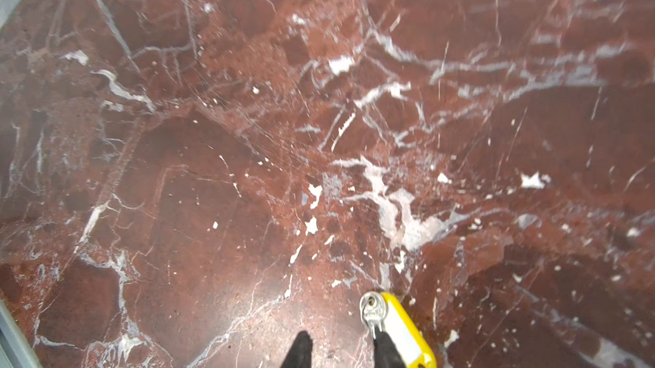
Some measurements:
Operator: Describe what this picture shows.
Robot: A small yellow and white object with a round metal end lies on a reddish-brown veined surface, near the dark tips of a gripper.
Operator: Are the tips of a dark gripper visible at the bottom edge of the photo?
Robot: Yes, two dark tips are visible.
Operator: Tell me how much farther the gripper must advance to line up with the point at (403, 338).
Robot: About 1.5 inches, forward only.
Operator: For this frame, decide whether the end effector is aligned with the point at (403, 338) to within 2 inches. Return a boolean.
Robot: False
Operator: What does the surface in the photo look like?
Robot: It is a reddish-brown, marble-like surface with white and grey veins.
